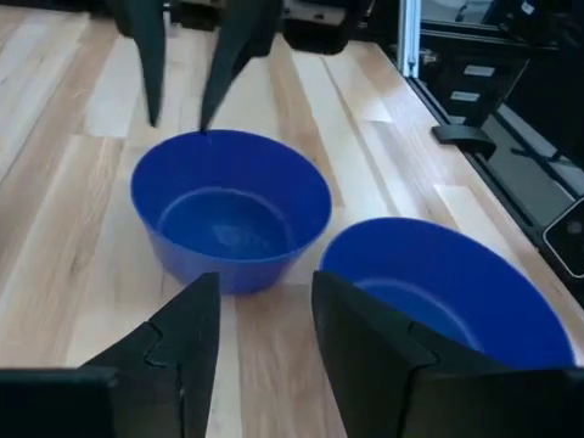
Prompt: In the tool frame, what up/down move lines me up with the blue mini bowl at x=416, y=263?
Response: Down: 2.0 inches

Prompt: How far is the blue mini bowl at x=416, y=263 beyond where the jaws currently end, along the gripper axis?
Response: Approximately 4.9 inches

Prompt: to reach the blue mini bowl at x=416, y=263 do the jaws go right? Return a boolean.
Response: True

